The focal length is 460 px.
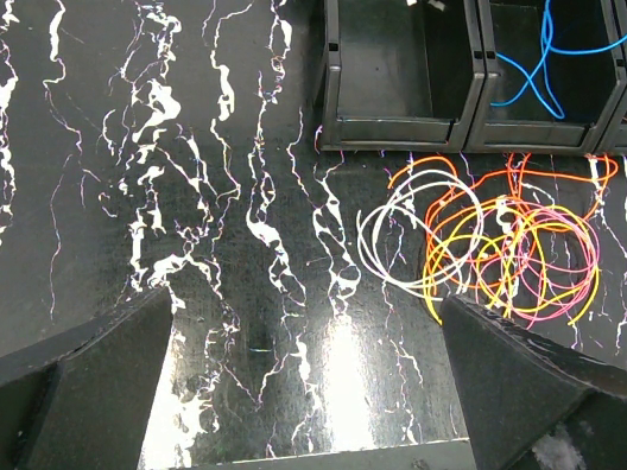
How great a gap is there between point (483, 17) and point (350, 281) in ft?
0.758

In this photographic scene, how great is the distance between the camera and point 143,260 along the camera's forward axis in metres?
0.361

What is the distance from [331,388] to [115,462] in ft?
0.884

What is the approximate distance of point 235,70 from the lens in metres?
0.408

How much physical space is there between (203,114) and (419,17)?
0.741ft

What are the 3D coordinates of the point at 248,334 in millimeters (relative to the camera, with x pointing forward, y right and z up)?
(359, -50, -77)

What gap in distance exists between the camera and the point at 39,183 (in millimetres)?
364

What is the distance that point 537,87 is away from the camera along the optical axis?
1.446 feet

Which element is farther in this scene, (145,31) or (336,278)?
(145,31)

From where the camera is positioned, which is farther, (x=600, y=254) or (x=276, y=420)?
(x=600, y=254)

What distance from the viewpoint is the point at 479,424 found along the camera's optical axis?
0.119 meters

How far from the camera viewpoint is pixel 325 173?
1.302ft

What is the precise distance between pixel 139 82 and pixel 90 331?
34.3cm

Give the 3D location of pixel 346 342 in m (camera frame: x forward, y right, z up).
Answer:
(0.367, 0.026, -0.086)

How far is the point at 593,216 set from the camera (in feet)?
1.384

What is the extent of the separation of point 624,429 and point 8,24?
0.488 meters

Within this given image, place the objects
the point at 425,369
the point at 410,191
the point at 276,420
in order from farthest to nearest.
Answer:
1. the point at 410,191
2. the point at 425,369
3. the point at 276,420

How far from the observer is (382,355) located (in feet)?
1.209

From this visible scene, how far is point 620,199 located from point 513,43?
0.181 meters

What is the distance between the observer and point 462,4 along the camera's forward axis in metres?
0.365

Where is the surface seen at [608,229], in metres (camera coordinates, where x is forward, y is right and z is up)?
(0.421, 0.272, 0.005)

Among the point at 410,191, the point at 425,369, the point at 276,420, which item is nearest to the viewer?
the point at 276,420

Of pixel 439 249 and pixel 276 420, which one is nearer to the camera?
pixel 276 420
